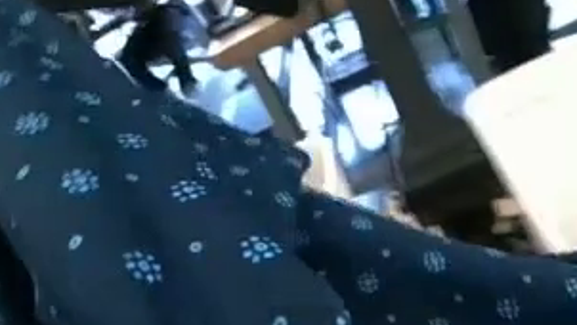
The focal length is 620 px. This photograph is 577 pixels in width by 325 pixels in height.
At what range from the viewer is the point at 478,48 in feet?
5.719

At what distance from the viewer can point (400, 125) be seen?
1.815 ft

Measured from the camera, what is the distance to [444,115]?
543 millimetres

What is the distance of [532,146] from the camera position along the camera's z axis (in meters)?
0.474

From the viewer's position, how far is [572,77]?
45.7 centimetres

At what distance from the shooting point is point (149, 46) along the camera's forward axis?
3.721 m

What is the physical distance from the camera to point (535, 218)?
47.0 centimetres
